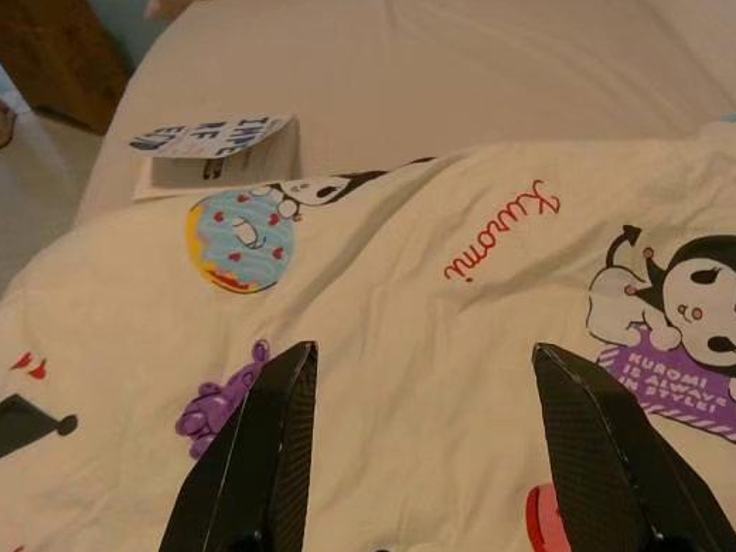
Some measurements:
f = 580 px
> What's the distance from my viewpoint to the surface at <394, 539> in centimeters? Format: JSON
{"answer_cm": 40}
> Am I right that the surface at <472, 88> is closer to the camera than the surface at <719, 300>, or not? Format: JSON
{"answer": false}
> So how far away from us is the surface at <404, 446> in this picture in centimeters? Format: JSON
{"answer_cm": 45}
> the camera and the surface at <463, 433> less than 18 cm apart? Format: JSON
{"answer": false}
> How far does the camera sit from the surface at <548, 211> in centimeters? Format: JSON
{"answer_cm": 55}
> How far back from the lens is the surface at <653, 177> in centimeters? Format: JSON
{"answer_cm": 55}
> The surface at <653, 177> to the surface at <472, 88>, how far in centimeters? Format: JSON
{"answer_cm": 32}
